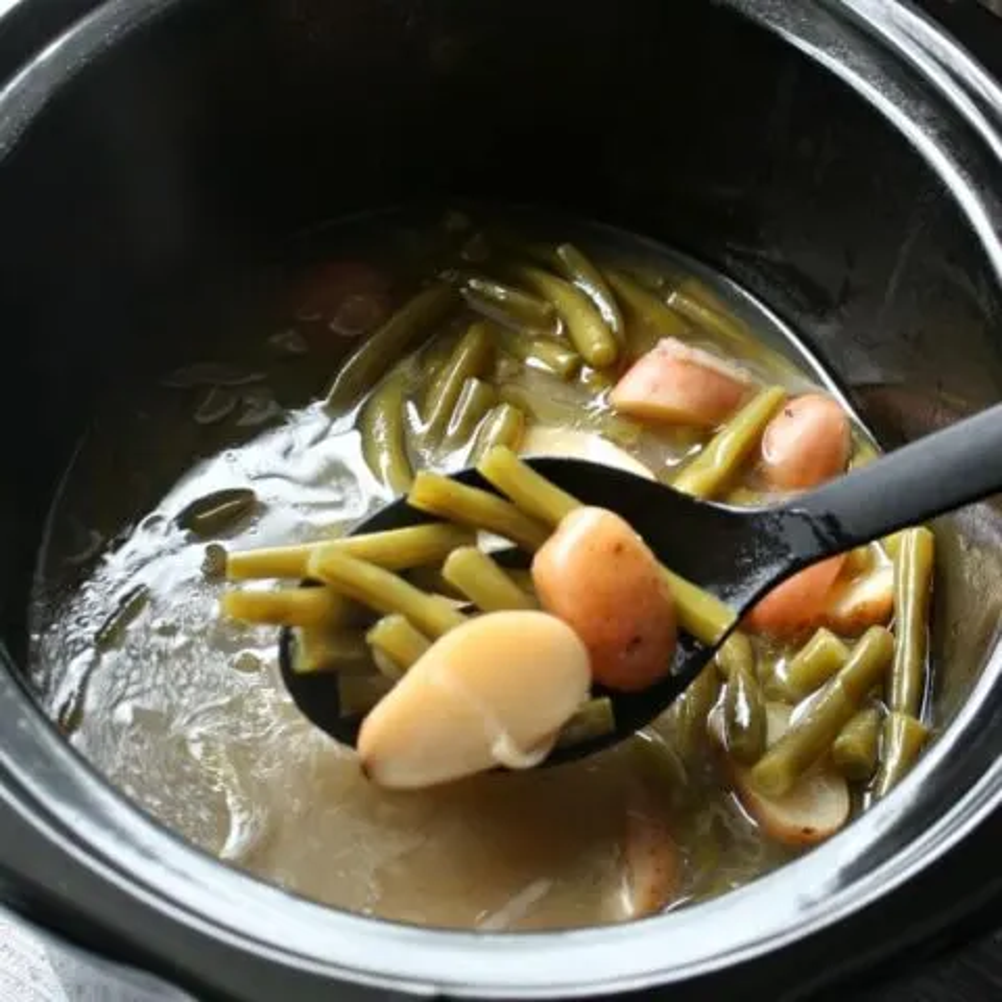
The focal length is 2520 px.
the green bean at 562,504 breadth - 0.7cm
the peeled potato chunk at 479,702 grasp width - 2.9cm
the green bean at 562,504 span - 6.2cm
